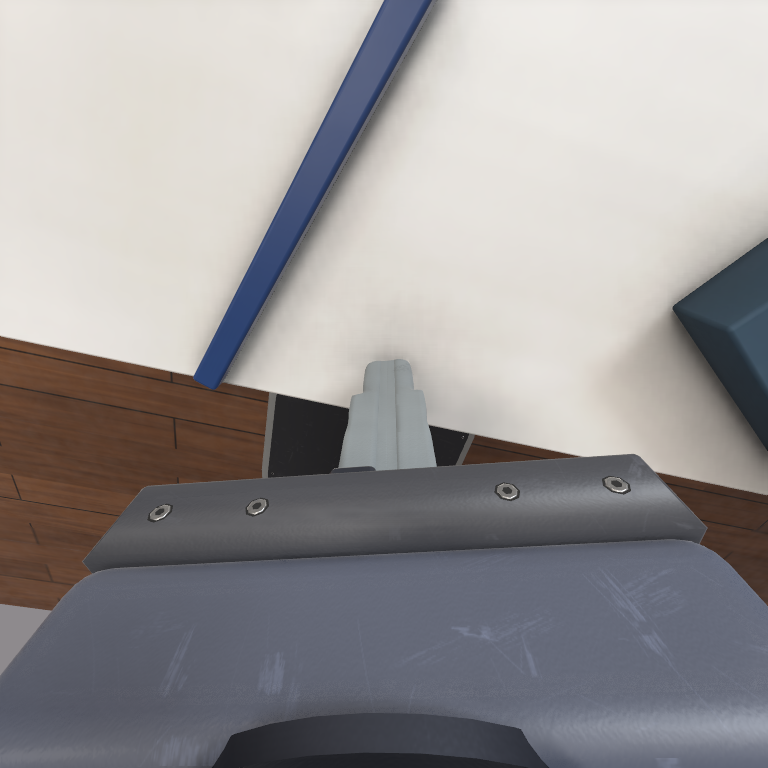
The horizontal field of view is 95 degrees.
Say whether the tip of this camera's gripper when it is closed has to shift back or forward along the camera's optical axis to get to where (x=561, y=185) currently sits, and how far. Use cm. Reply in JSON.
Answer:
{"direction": "back", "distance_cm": 2.6}

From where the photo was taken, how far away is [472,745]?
0.036 metres

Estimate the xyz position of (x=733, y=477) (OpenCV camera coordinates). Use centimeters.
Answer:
(21.2, 5.7, 21.2)

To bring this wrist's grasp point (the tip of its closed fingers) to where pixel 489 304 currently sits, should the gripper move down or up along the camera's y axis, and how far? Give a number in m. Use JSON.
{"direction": "up", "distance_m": 0.034}

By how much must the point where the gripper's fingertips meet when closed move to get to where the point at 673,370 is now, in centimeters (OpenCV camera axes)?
(14.4, -0.5, 1.3)

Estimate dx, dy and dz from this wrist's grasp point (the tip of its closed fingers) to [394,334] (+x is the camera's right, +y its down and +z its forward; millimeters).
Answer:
(3, -22, 5)

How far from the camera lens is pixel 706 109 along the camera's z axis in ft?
0.413

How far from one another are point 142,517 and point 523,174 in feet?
0.539

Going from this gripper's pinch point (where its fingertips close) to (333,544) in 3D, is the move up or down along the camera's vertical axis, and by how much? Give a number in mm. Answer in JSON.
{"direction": "down", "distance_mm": 31}

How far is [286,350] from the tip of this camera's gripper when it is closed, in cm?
5.4

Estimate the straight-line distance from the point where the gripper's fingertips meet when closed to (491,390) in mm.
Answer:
58

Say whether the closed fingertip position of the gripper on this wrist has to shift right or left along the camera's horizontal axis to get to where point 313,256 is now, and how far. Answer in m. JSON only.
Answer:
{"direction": "left", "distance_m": 0.033}

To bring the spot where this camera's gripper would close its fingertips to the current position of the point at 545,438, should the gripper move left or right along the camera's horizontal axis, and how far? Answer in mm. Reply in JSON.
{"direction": "right", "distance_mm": 89}

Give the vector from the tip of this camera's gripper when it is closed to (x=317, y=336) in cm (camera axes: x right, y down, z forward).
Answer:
(-3.5, -2.1, 0.6)

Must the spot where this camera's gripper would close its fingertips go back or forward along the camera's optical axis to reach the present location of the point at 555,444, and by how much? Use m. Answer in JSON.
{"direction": "forward", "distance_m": 0.037}

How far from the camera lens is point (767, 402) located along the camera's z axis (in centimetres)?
15.1

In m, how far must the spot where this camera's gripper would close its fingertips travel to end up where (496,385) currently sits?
0.059

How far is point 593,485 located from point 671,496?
13mm

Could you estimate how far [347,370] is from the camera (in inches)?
7.04

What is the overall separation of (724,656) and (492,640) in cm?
2.7
